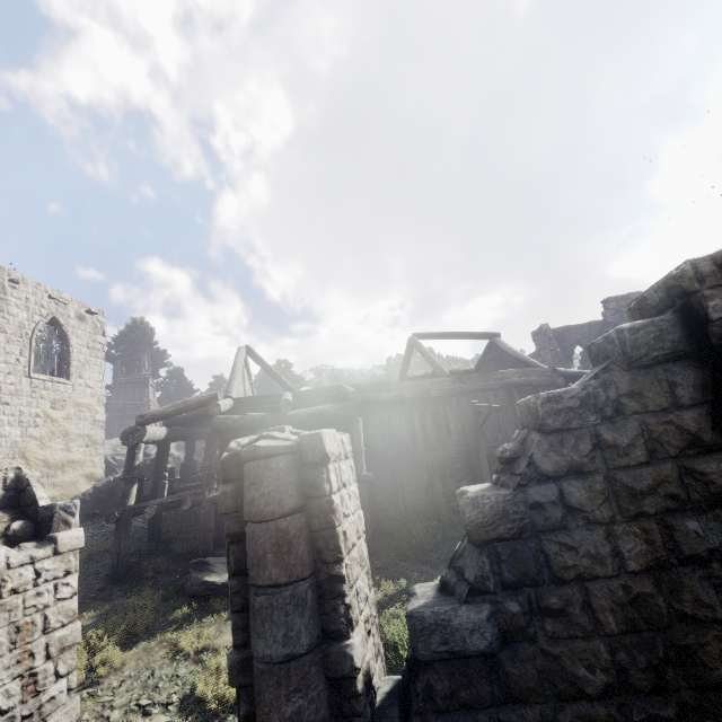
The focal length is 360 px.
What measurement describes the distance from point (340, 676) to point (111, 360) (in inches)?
1914

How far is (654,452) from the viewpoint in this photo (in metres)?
3.60

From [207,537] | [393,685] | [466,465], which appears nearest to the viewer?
[393,685]

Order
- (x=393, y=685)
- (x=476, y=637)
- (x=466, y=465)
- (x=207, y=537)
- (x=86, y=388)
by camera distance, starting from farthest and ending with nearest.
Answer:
1. (x=86, y=388)
2. (x=466, y=465)
3. (x=207, y=537)
4. (x=393, y=685)
5. (x=476, y=637)

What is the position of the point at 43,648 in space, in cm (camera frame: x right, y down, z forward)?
(-440, 398, 500)

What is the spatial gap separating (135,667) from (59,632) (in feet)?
7.56

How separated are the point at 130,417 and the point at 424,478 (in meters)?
33.1

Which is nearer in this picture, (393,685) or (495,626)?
(495,626)

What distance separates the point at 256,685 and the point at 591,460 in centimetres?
391

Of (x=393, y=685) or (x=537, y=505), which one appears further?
(x=393, y=685)

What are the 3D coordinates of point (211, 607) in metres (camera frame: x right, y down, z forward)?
(-3.53, 5.82, 8.52)

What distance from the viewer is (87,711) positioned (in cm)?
573

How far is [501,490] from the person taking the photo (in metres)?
3.89

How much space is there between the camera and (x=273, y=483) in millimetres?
3750

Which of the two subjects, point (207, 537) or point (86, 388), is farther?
point (86, 388)

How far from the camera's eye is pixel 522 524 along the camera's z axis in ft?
12.0

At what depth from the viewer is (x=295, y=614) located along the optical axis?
3.45 metres

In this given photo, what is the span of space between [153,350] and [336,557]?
47.1 metres

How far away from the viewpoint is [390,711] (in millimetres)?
3723

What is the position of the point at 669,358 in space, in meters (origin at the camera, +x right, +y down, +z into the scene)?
(3.16, -0.03, 3.70)

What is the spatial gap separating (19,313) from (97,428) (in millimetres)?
6204

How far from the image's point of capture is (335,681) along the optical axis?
11.5 feet

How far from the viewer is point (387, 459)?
13891 mm
